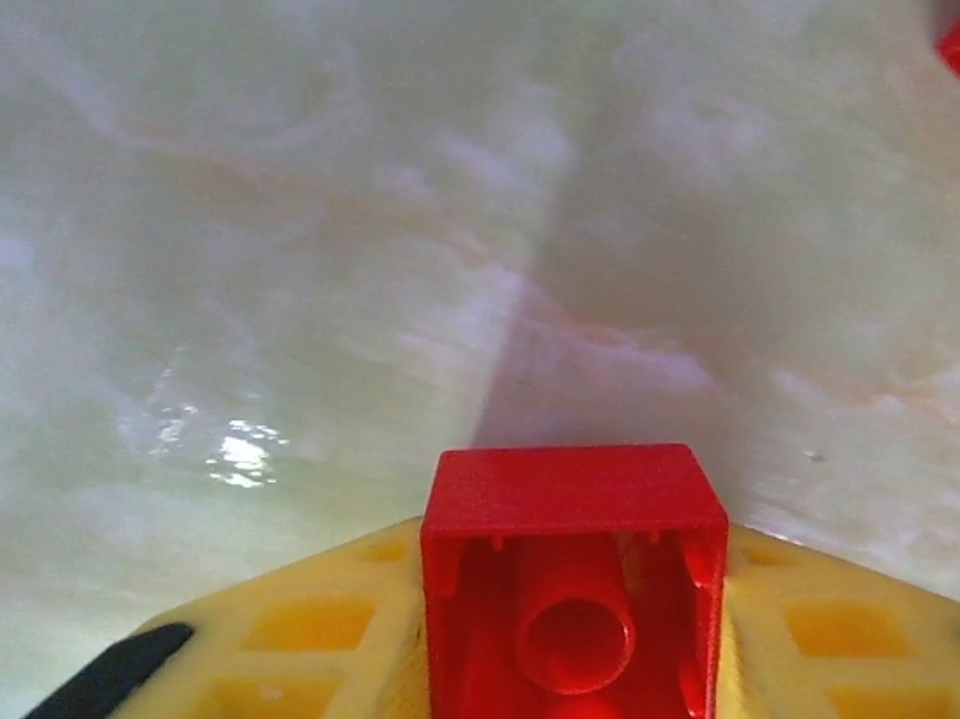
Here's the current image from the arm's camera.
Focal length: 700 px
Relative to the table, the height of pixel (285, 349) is 0.0 centimetres.
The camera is 8.8 centimetres above the table.
